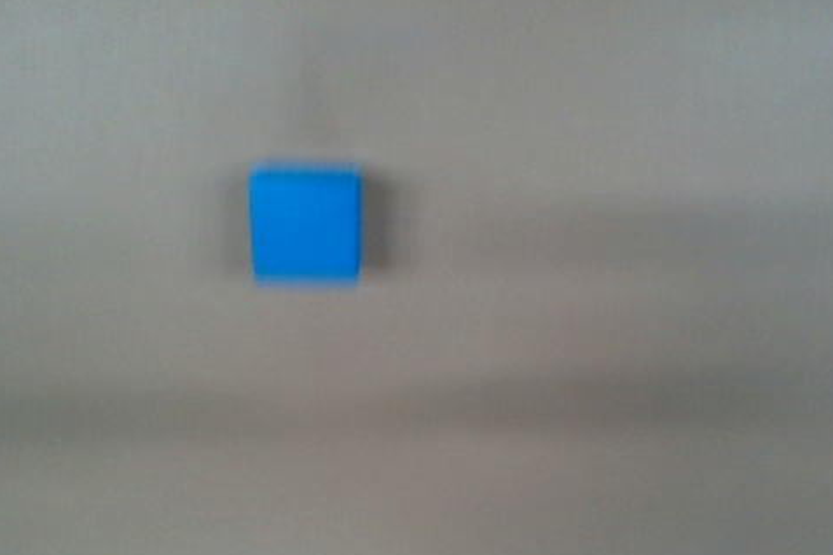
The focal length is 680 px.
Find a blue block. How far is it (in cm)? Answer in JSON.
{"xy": [304, 206], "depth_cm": 30.2}
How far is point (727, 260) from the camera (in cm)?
37.2
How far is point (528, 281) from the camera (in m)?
0.37
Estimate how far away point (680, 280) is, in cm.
37.4
